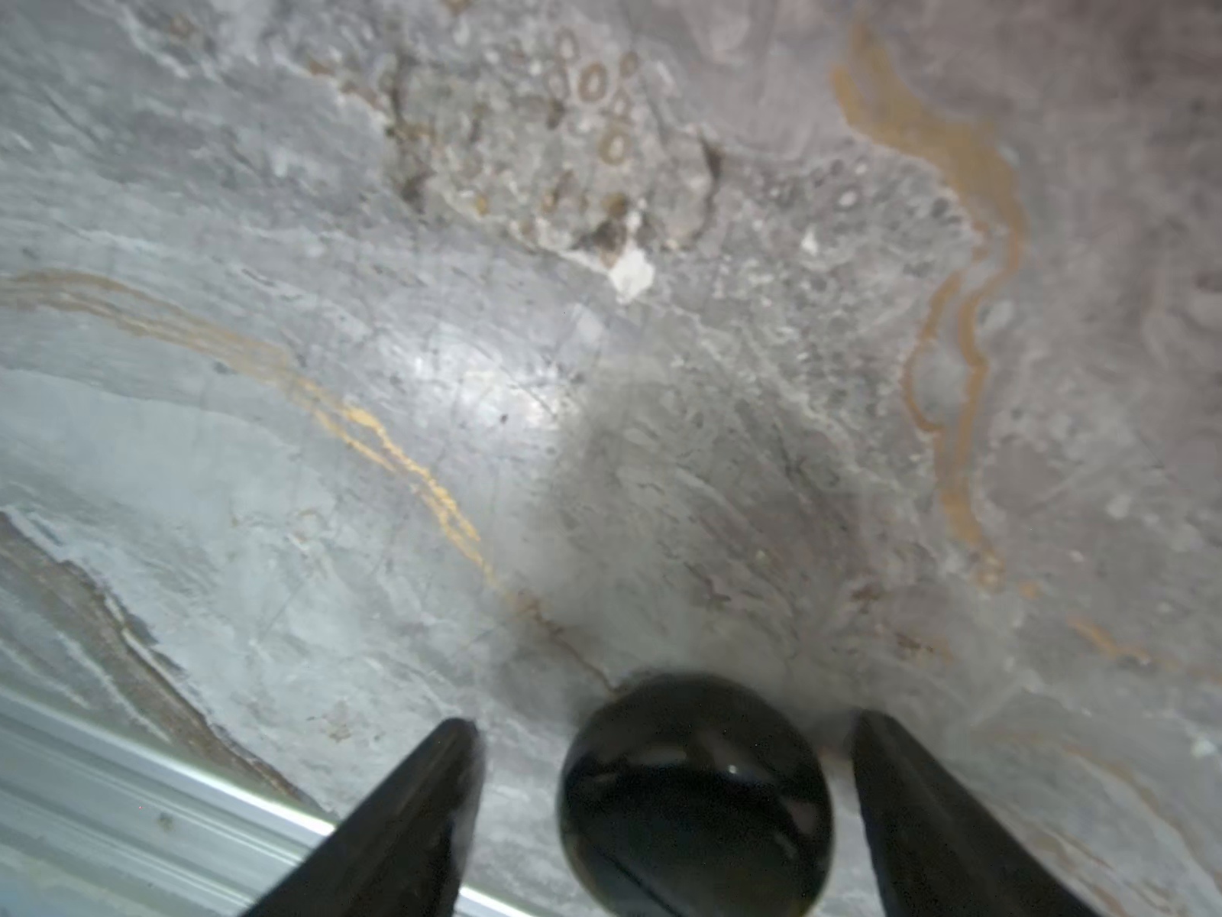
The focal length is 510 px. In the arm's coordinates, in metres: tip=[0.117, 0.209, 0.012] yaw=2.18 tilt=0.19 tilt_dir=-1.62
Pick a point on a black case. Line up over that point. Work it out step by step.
Black case: pixel (696, 795)
Where the gripper would land: (675, 743)
Gap right in the image ≈ 0.005 m
Gap up in the image ≈ -0.001 m
Image right, in the arm's axes = (cos(yaw), sin(yaw)) = (cos(2.18), sin(2.18)) = (-0.572, 0.820)
Image up, in the arm's axes = (-sin(yaw), cos(yaw)) = (-0.820, -0.572)
Move = gap right * image right + gap up * image up = 0.005 * (-0.572, 0.820) + (-0.001) * (-0.820, -0.572) = (-0.002, 0.005) m
New position = tip + move = (0.117, 0.209) + (-0.002, 0.005) = (0.115, 0.214) m
Length of the move = sqrt((-0.002)^2 + 0.005^2) = 0.005 m
Lined up already (within 0.02 m)? 0.005 < 0.02, so yes
